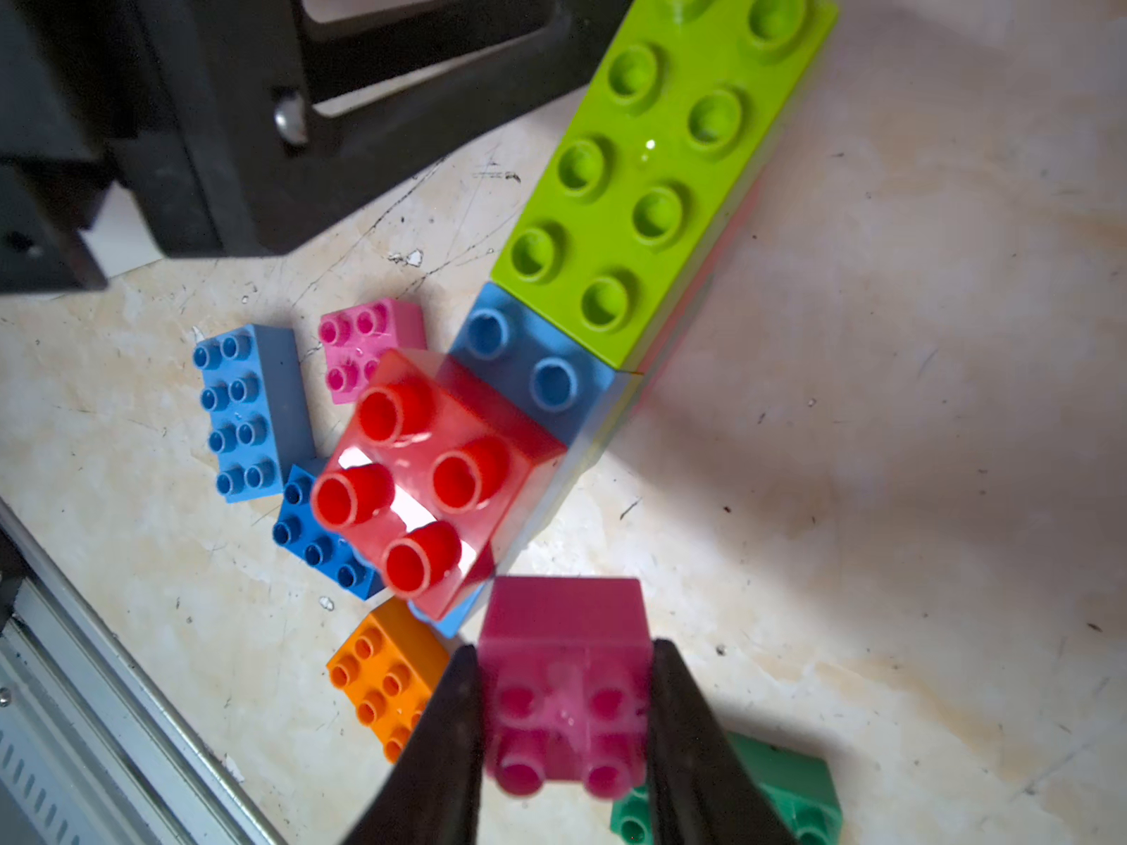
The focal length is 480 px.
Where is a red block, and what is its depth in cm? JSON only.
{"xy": [435, 479], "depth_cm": 8.9}
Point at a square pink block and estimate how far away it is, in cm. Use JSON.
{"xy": [566, 646], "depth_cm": 8.3}
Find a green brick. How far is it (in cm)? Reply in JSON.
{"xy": [670, 139], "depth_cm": 9.1}
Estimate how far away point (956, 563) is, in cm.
13.9
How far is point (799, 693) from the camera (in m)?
0.15
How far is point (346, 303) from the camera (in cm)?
19.7
